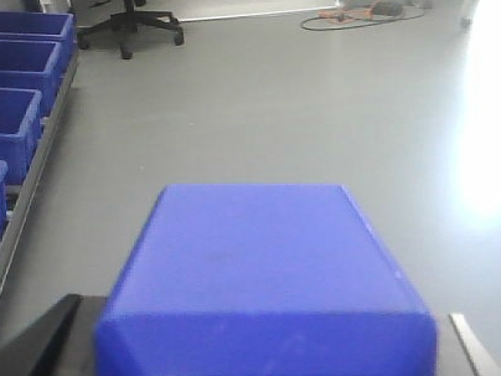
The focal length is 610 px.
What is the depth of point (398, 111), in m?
2.562
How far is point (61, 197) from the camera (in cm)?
216.6
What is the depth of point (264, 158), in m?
2.299
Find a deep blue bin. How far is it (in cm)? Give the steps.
Pixel: (267, 339)
Edges: (97, 362), (434, 362)
Size in the image = 434 - 97 = 337 px
Actual size ≈ 4.4 cm
Distance from the camera = focal length · actual size / size in the image = 610 · 4.4 / 337 = 8.0 cm
